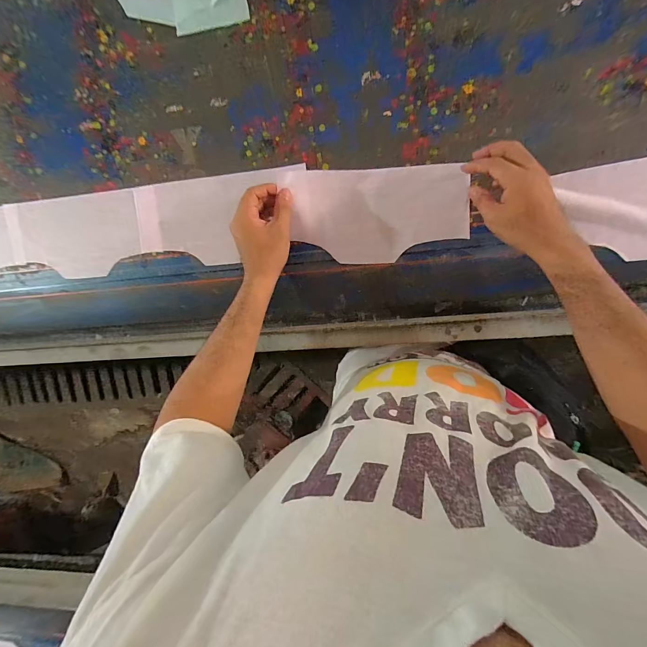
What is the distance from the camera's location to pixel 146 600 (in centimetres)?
19.9

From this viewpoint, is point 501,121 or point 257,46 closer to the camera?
point 501,121

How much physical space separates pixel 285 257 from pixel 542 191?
12.73 inches

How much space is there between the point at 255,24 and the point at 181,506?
2.070ft

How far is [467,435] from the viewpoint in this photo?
1.008ft

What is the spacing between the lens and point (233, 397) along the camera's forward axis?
44.4 cm

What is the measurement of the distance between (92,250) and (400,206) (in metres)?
0.52

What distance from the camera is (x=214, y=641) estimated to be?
17.8 cm

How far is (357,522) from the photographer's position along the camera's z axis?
0.22 metres

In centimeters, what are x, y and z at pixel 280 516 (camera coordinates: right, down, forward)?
(-2.9, 13.5, 24.2)

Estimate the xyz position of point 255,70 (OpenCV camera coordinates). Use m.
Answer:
(-0.104, -0.388, 0.492)

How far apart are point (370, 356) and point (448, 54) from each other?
481 millimetres

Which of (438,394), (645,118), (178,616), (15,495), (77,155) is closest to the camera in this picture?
(178,616)

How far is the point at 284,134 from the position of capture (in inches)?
19.55

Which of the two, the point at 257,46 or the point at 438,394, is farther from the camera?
the point at 257,46

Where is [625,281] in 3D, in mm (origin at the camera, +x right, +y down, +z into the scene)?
(425, -60, 448)

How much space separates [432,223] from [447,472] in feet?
1.13

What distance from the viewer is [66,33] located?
0.54 metres

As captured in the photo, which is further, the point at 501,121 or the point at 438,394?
the point at 501,121

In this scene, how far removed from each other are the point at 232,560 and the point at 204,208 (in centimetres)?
45.7

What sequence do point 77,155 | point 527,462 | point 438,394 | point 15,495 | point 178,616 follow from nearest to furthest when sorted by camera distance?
1. point 178,616
2. point 527,462
3. point 438,394
4. point 77,155
5. point 15,495

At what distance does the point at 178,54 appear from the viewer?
0.51 metres

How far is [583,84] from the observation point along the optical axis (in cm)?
41.9
